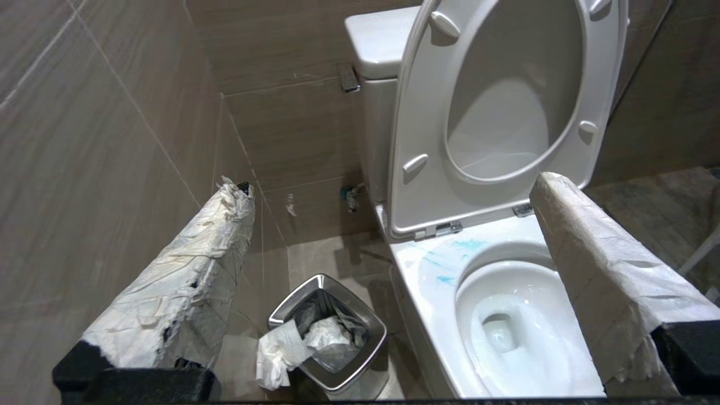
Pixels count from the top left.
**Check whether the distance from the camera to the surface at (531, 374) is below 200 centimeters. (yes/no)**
yes

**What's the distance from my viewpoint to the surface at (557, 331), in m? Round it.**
0.71 meters

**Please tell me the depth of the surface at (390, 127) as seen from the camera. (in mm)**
573 millimeters

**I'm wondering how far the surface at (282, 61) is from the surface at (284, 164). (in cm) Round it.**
29 centimeters

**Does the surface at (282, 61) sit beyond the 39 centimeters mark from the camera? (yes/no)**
yes

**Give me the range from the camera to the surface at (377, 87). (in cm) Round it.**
53 centimeters

